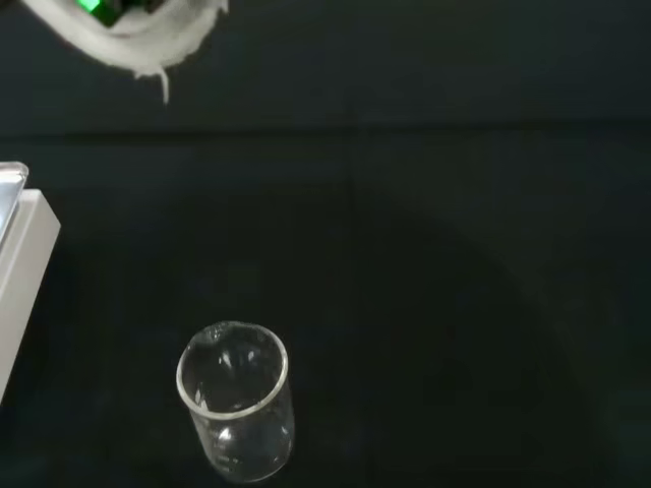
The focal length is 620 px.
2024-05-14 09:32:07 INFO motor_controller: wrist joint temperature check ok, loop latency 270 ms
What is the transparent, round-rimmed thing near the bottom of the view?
A clear glass beaker
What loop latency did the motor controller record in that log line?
The log line recorded a loop latency of 270 ms.
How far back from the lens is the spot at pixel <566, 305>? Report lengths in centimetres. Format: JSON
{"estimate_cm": 52.4}
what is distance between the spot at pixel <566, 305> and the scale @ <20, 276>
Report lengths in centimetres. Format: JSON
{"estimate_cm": 44.9}
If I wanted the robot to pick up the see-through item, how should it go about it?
Grip it gently around its sides and keep it upright, since it looks like it could break.
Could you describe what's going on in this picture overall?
A clear, empty-looking container stands on a very dark surface. Part of a white object with a shiny top edge shows at the left side, and a pale, rough-edged curved piece with a bit of bright green pokes in at the top left. The rest of the view is mostly bare and dark.
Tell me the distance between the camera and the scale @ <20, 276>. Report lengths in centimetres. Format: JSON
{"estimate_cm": 50.8}
